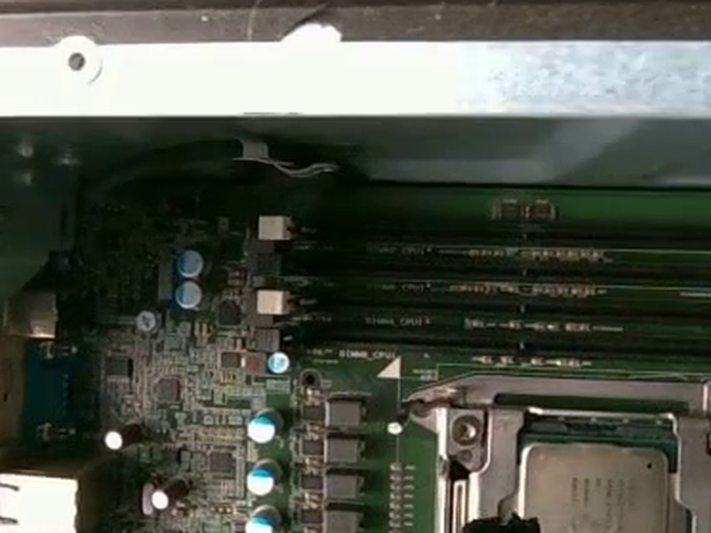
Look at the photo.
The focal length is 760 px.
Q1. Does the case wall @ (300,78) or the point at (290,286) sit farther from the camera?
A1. point at (290,286)

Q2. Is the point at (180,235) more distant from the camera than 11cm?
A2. Yes.

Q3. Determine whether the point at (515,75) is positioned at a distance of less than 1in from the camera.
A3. No.

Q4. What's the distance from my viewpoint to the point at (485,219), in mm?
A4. 214

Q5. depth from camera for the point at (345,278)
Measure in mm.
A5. 217

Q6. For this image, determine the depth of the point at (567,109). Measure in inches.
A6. 2.7

